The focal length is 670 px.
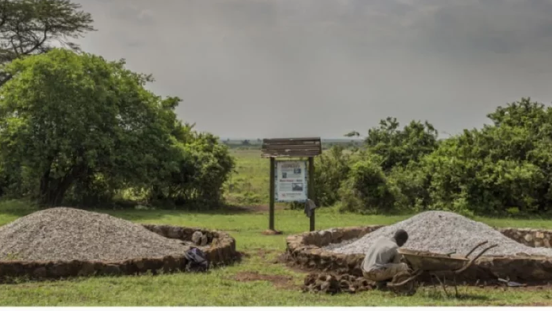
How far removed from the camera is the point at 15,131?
767 inches

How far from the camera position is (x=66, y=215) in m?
11.1

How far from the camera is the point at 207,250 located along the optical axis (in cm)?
1038

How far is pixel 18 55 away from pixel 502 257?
23121mm

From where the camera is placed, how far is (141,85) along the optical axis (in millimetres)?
24081

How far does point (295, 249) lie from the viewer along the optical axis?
423 inches

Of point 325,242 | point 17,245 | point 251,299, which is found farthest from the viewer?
point 325,242

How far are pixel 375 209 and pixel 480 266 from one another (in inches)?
451

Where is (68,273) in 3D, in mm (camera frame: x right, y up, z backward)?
(-2843, -1614, -9333)

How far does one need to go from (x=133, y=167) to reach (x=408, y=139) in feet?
32.3

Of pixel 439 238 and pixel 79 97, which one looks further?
pixel 79 97

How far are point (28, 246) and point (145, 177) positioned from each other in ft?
35.9

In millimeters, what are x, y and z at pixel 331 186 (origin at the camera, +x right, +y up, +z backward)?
(1892, -1054, -22686)

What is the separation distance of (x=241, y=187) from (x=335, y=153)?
6583mm

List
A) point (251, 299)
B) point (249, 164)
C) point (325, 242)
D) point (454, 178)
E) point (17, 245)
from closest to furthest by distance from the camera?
point (251, 299), point (17, 245), point (325, 242), point (454, 178), point (249, 164)

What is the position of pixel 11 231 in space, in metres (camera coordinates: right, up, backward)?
(-4.08, -1.17, -10.49)

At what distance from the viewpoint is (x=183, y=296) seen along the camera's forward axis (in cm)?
811

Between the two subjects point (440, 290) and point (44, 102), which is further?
point (44, 102)

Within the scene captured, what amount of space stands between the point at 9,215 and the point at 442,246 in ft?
44.0

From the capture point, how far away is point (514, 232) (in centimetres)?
1246

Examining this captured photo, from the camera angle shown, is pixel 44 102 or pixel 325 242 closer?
pixel 325 242

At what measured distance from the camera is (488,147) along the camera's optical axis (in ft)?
66.0

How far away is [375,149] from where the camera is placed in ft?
78.7
